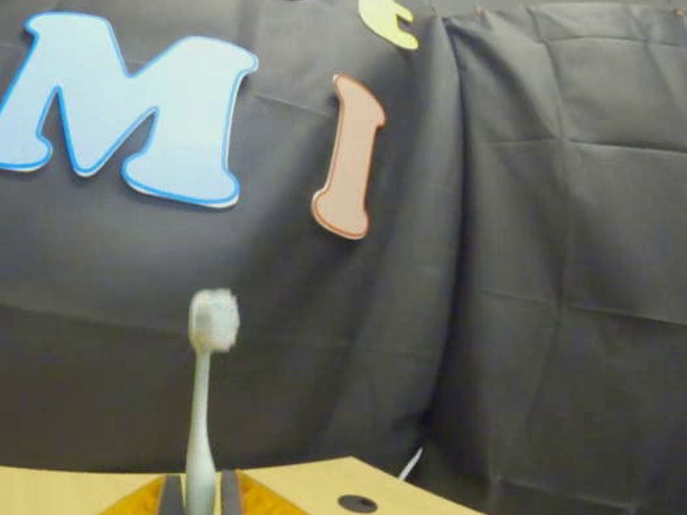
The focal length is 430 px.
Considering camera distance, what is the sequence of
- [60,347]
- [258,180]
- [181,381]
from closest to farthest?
[60,347] < [181,381] < [258,180]

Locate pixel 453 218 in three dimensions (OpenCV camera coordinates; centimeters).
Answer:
(26.2, -10.5, 96.2)

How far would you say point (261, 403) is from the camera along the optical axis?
2.134ft

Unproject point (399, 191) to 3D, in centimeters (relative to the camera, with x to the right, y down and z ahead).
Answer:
(12.9, -16.4, 90.8)

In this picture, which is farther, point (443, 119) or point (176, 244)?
point (443, 119)

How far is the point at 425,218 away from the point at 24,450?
2.962 ft

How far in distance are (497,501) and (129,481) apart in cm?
71.0

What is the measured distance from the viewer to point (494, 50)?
1.048 meters

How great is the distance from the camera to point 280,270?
2.273 ft

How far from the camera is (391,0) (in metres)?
1.001

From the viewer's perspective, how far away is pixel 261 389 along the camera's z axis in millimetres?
652

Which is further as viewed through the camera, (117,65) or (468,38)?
(468,38)

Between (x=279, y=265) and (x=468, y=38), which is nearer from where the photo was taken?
(x=279, y=265)

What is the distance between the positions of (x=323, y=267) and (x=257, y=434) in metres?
0.354

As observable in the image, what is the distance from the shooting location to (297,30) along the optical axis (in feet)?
2.499

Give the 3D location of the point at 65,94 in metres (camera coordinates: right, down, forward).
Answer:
(-0.376, -0.287, 0.467)

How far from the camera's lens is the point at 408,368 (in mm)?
870

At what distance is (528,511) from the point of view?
0.640m

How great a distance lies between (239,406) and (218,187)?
15.81 inches

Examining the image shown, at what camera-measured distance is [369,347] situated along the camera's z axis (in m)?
0.816

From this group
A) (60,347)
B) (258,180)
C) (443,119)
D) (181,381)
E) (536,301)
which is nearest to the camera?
(60,347)

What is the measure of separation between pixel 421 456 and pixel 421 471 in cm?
3.9

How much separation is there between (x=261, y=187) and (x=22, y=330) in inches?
17.49
